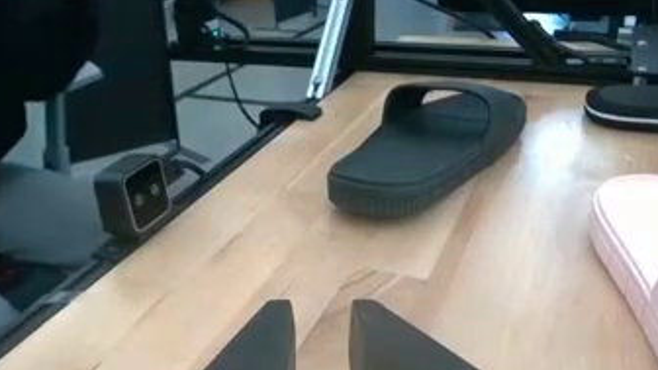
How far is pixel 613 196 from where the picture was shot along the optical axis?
42.4cm

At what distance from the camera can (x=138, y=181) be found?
0.432 m

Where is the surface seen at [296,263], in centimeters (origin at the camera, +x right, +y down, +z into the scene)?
(-2.2, 5.1, 41.2)

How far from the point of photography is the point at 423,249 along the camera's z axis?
1.383 ft

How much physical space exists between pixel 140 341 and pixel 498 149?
0.328 m

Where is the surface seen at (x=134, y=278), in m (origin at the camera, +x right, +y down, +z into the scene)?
(-0.126, 0.061, 0.401)

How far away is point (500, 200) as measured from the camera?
1.579ft

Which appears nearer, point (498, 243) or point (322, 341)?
point (322, 341)

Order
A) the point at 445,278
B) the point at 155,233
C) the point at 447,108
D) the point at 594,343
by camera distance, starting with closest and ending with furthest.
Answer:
the point at 594,343 → the point at 445,278 → the point at 155,233 → the point at 447,108

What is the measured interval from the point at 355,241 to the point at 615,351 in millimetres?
171

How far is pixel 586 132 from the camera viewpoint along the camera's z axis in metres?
0.593

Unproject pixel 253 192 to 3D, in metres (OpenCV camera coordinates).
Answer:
(-0.061, 0.007, 0.510)

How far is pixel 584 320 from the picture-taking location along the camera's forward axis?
35.1 centimetres

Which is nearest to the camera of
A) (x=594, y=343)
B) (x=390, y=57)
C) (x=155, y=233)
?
(x=594, y=343)

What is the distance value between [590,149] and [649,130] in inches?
2.80

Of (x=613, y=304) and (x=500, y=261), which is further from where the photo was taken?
(x=500, y=261)

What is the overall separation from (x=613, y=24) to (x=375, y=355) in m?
1.031

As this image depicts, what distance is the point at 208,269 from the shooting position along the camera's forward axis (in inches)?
16.15

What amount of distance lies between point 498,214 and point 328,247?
0.414 feet

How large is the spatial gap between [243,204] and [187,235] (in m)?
0.059

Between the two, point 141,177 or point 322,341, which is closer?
point 322,341

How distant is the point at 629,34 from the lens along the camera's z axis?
83.4 cm

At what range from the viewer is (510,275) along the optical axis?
39.2 cm
